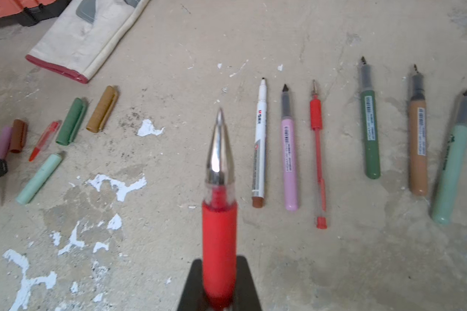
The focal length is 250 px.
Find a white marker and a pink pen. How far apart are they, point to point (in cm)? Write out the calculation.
White marker: at (260, 127), depth: about 24.3 cm
Pink pen: at (287, 122), depth: about 23.8 cm
Difference across the image: about 2.5 cm
Depth difference = 24.3 - 23.8 = 0.5 cm
Distance = sqrt(difference across the image^2 + depth difference^2) = sqrt(2.5^2 + 0.5^2) = 2.5 cm
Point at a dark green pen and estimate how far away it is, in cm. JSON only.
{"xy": [366, 81], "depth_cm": 24.5}
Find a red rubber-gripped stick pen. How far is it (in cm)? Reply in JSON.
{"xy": [218, 202], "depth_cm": 7.0}
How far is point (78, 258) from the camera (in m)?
0.234
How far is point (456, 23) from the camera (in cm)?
26.1
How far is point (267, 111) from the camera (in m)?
0.259
